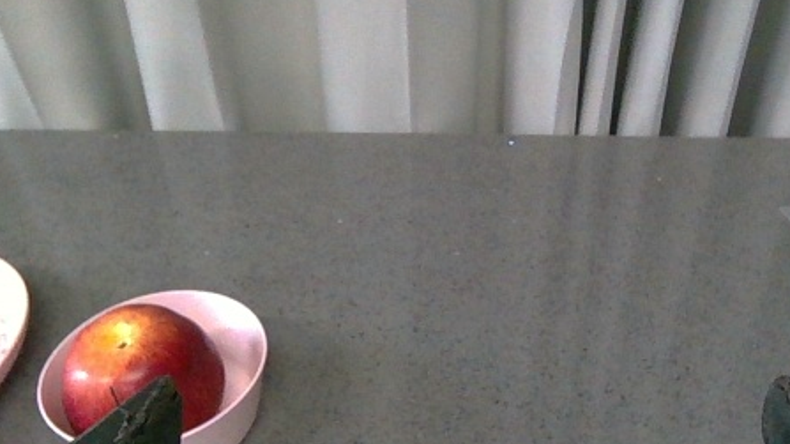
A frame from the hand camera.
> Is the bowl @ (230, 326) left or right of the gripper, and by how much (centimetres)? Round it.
Left 12 centimeters
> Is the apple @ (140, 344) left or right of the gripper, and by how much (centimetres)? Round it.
Left 15 centimeters
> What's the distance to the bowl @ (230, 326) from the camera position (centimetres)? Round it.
43 centimeters
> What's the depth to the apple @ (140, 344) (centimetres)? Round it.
36 centimeters
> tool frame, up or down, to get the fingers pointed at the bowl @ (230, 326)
Down
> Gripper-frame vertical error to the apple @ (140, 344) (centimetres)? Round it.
Down 15 centimeters
